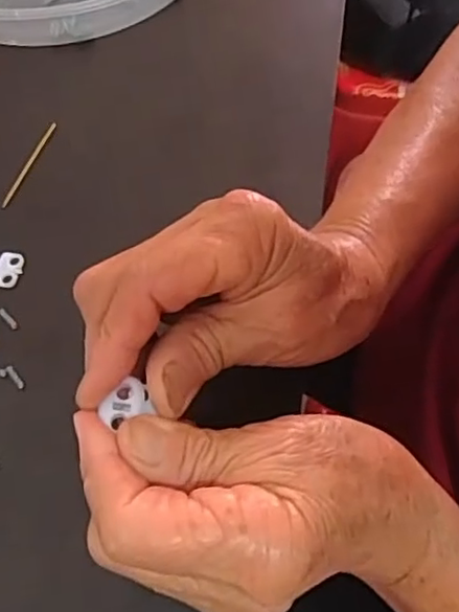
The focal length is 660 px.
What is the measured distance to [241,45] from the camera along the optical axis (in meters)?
0.394

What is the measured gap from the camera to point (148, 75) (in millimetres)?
380

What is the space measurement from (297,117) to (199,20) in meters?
0.099

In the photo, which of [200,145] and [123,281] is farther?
[200,145]

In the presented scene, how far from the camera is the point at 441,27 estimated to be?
2.421ft

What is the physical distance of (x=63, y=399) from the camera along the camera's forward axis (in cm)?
29.2

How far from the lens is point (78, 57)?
38.6 cm

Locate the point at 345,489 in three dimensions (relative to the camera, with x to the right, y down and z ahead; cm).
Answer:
(3.6, 5.6, 21.1)

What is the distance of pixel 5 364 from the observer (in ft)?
0.993

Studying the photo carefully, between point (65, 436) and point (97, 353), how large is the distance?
0.080 m

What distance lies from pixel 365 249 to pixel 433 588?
12.2cm

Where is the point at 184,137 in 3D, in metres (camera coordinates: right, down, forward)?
(-0.025, -0.095, 0.366)

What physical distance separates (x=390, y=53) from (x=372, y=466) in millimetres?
648

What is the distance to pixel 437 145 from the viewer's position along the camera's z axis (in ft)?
0.989

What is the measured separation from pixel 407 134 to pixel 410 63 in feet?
1.640

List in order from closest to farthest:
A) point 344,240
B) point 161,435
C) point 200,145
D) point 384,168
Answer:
point 161,435
point 344,240
point 384,168
point 200,145

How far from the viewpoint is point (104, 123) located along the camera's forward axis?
36.9cm

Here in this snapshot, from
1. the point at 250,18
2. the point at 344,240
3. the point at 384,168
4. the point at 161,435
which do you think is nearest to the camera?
the point at 161,435

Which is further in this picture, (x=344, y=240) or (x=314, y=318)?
(x=344, y=240)

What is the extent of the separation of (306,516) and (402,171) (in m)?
0.165

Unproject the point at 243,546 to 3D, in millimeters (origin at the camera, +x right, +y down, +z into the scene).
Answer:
(4, 67, 191)

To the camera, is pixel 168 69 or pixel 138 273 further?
pixel 168 69

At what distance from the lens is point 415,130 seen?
1.026 ft
